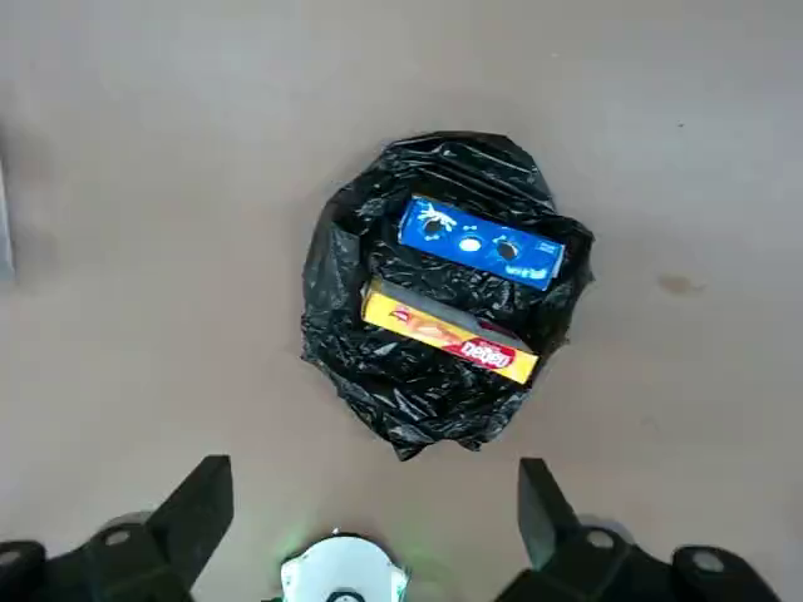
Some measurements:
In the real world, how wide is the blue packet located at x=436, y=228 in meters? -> 0.050 m.
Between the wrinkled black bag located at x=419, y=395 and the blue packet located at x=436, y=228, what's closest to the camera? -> The blue packet.
